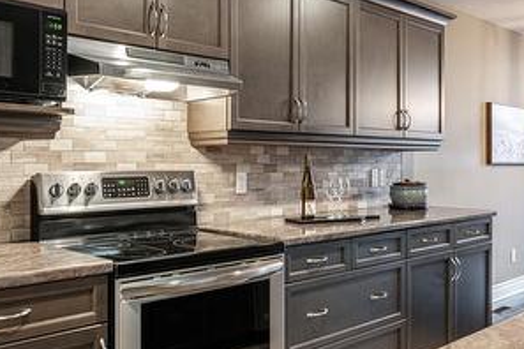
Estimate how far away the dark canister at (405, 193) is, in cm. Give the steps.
Endpoints: (388, 194), (427, 194)
Actual span: about 25.3 cm
Span in pixels = 427 - 388 = 39 px
Focal length: about 560 px
Depth = focal length * actual span / span in pixels = 560 * 25.3 / 39 = 363.3 cm
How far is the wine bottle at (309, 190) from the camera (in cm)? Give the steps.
Endpoints: (308, 153), (308, 219)
Actual span: about 37.5 cm
Span in pixels = 219 - 153 = 66 px
Depth = focal length * actual span / span in pixels = 560 * 37.5 / 66 = 318.2 cm
